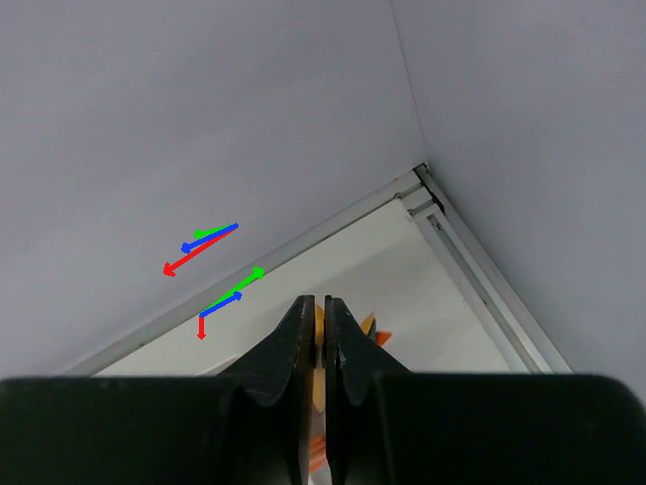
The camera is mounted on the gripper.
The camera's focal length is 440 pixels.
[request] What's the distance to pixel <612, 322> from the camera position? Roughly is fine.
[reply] Roughly 0.29 m.
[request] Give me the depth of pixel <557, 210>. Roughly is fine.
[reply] I'd estimate 0.29 m.
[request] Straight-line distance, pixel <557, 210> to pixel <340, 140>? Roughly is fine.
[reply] Approximately 0.25 m.
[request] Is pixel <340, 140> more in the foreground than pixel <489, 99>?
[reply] no
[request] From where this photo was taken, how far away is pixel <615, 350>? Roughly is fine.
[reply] Maybe 0.31 m.
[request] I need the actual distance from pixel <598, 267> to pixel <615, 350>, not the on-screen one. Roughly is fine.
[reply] ~0.08 m
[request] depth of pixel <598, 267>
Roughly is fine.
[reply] It's 0.27 m away.
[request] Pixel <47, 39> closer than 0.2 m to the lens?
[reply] no
